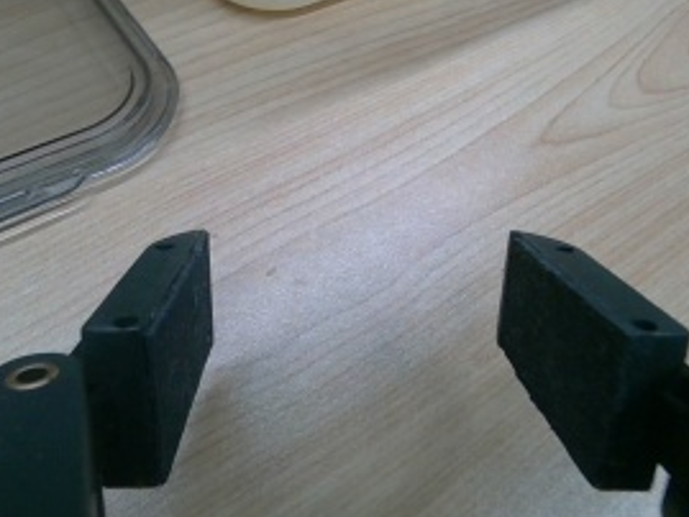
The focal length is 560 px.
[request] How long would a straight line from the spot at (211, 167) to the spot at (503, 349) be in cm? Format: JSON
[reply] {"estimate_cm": 8.4}
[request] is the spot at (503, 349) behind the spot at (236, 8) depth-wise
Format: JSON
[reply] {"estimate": false}
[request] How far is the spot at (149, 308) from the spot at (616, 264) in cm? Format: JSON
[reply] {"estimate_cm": 11.6}
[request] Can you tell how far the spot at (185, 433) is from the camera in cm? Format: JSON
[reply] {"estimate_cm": 10.7}
